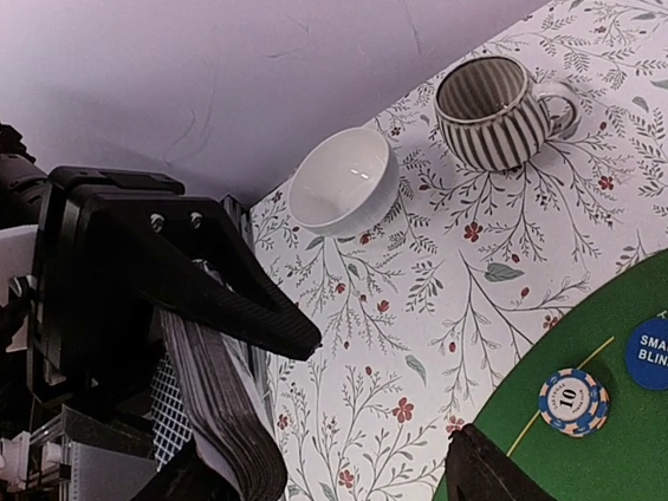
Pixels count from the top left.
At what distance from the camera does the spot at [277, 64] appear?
It's 48.4 cm away.
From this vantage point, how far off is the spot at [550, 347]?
It's about 25.4 cm away.
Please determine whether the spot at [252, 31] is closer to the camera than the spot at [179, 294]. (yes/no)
no
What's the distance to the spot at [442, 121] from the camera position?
Around 32.0 cm.
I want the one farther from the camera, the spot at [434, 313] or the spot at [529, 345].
The spot at [434, 313] is deeper.
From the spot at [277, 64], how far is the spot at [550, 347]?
They're about 44.9 cm apart.
